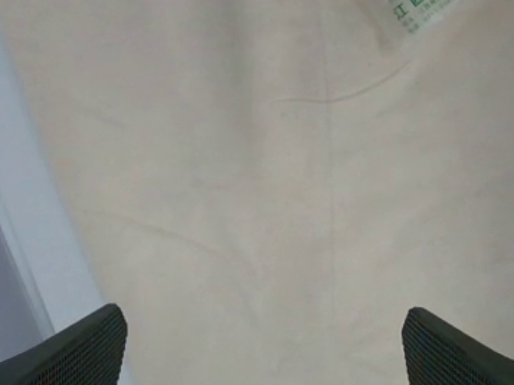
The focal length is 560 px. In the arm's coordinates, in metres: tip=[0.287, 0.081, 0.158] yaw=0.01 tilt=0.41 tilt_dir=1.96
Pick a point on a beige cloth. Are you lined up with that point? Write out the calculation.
Beige cloth: pixel (281, 180)
Spot straight below the gripper: (313, 149)
Gap right in the picture ≈ -0.015 m
Gap up in the picture ≈ -0.017 m
Picture right, in the arm's axes = (cos(yaw), sin(yaw)) = (cos(0.01), sin(0.01)) = (1.000, 0.010)
Picture up, in the arm's axes = (-sin(yaw), cos(yaw)) = (-0.010, 1.000)
Move = gap right · picture right + gap up · picture up = -0.015 · (1.000, 0.010) + (-0.017) · (-0.010, 1.000) = (-0.015, -0.017) m
Goal = tip + move = (0.287, 0.081) + (-0.015, -0.017) = (0.272, 0.064) m
Length of the move = √((-0.015)² + (-0.017)²) = 0.023 m
Lined up (within 0.02 m)? 0.023 ≥ 0.02, so no
